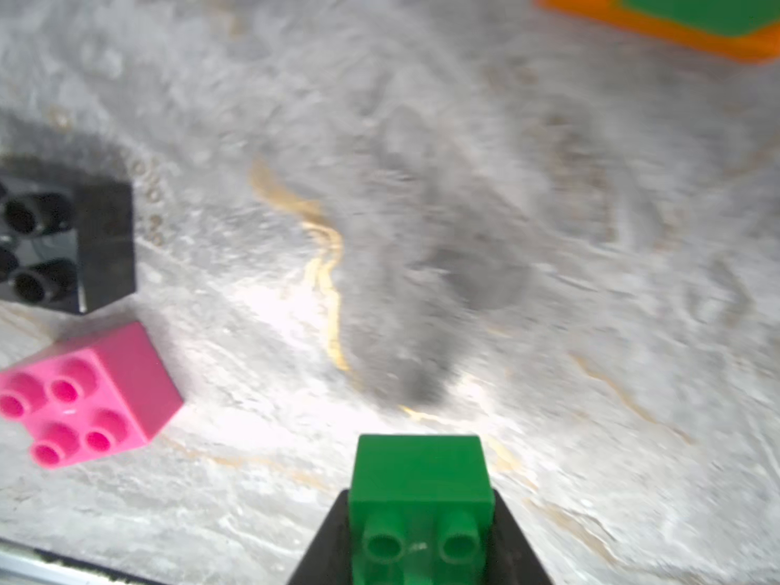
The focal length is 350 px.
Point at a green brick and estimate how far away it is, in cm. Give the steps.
Pixel: (421, 492)
Edge pixels: (350, 522), (491, 522)
Size in the image = 491 − 350 = 141 px
Real size ≈ 3.1 cm
Depth = focal length × real size ÷ size in the image = 350 × 3.1 ÷ 141 = 7.7 cm
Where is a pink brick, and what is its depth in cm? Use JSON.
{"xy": [91, 396], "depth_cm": 10.2}
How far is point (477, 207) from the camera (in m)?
0.108
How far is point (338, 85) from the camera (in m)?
0.096
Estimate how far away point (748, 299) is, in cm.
12.2
